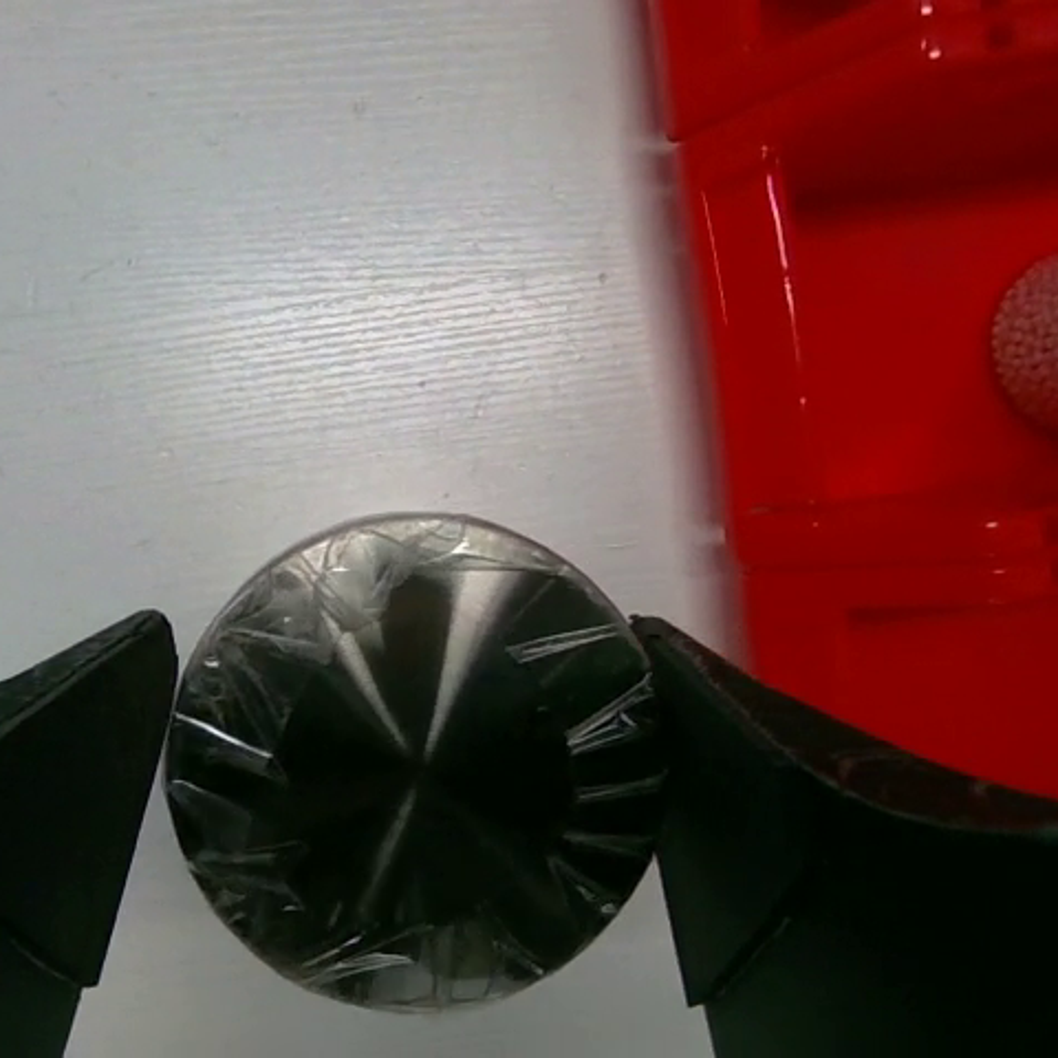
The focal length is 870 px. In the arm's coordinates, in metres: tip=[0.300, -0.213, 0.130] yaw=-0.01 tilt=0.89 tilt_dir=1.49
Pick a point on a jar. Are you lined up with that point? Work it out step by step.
Jar: at (411, 761)
Where the gripper would land, going straight down: (395, 634)
Gap right in the picture ≈ 0.000 m
Gap up in the picture ≈ -0.012 m
Picture right, in the arm's axes = (cos(yaw), sin(yaw)) = (cos(-0.01), sin(-0.01)) = (1.000, -0.010)
Picture up, in the arm's axes = (-sin(yaw), cos(yaw)) = (0.010, 1.000)
Move = gap right × picture right + gap up × picture up = 0.000 × (1.000, -0.010) + (-0.012) × (0.010, 1.000) = (0.000, -0.012) m
Target = tip + move = (0.300, -0.213) + (0.000, -0.012) = (0.300, -0.225) m
Length of the move = √(0.000² + (-0.012)²) = 0.012 m
Lined up (within 0.02 m)? 0.012 < 0.02, so yes
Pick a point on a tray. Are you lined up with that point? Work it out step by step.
Tray: at (884, 552)
Where the gripper would land, going straight down: (395, 634)
Gap right in the picture ≈ 0.123 m
Gap up in the picture ≈ 0.013 m
Picture right, in the arm's axes = (cos(yaw), sin(yaw)) = (cos(-0.01), sin(-0.01)) = (1.000, -0.010)
Picture up, in the arm's axes = (-sin(yaw), cos(yaw)) = (0.010, 1.000)
Move = gap right × picture right + gap up × picture up = 0.123 × (1.000, -0.010) + 0.013 × (0.010, 1.000) = (0.123, 0.012) m
Target = tip + move = (0.300, -0.213) + (0.123, 0.012) = (0.423, -0.201) m
Length of the move = √(0.123² + 0.012²) = 0.124 m
Lined up (within 0.02 m)? 0.124 ≥ 0.02, so no
